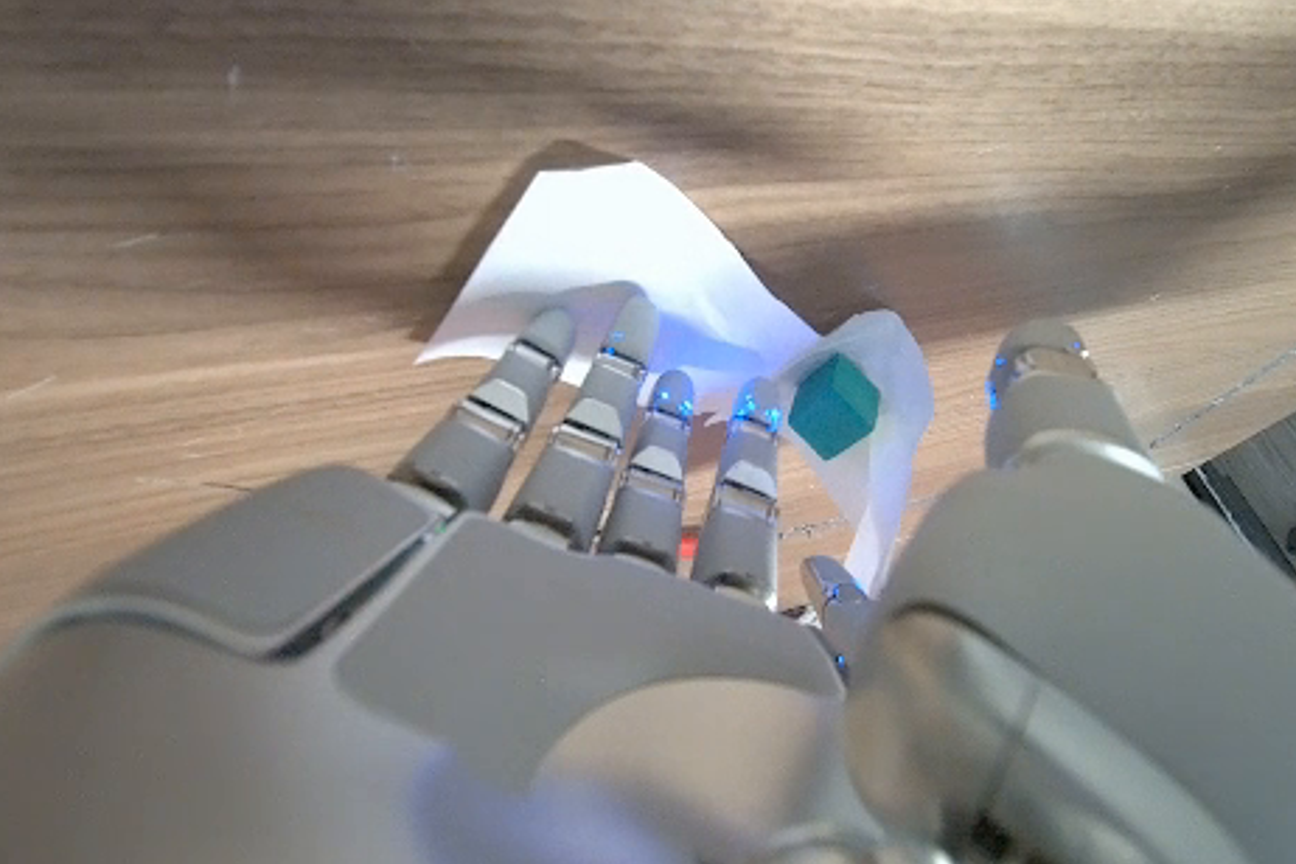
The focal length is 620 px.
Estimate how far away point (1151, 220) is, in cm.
23.8
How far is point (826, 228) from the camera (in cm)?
18.6
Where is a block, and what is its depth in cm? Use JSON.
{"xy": [834, 410], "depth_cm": 18.1}
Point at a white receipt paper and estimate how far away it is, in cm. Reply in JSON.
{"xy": [604, 234], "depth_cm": 15.2}
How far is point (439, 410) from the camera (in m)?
0.202
